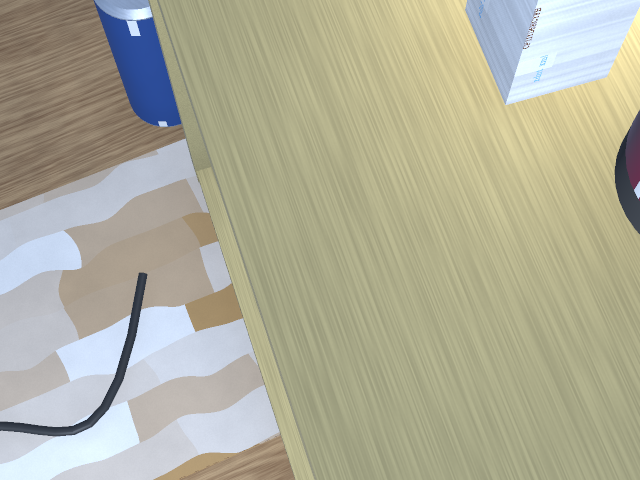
the point at [224, 217] distance from lens (cm): 66
lens-to-point at [114, 7] distance (cm): 59
depth to the point at [591, 239] (cm): 36
Euclidean distance the point at [290, 429] to the point at [224, 217] (cm): 14
depth of the point at [424, 322] (cm): 35
the point at [290, 429] depth estimate (cm): 61
camera depth of the point at [415, 97] (cm): 38
camera depth of the point at [239, 336] (cm): 65
